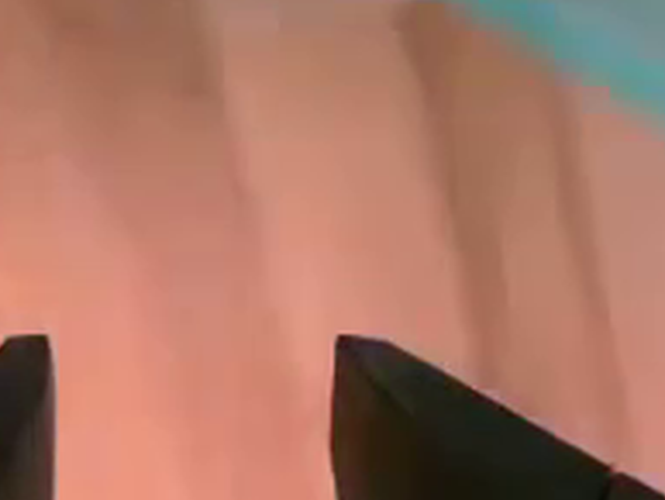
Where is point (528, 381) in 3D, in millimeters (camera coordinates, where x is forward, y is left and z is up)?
(221, -35, -24)

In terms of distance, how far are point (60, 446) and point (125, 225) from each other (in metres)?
0.047

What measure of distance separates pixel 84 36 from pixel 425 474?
0.405 feet

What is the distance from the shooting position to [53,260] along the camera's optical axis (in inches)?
7.83

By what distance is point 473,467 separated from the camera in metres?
0.080

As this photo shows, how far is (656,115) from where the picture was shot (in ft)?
0.672

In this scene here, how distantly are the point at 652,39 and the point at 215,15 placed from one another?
73 mm

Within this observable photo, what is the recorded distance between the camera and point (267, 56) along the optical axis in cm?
19.1

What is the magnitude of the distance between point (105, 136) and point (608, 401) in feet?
0.347

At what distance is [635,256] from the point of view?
0.703 ft

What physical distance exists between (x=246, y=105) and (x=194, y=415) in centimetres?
6.1

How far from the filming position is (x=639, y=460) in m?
0.230

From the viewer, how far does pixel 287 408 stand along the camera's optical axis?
0.216 meters

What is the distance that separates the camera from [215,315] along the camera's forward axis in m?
0.207

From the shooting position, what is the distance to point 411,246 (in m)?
0.208

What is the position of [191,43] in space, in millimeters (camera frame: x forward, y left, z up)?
(188, 24, 35)

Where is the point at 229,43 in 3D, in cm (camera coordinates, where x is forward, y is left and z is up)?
(18.9, 1.8, 3.5)

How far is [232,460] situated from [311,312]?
0.112 feet
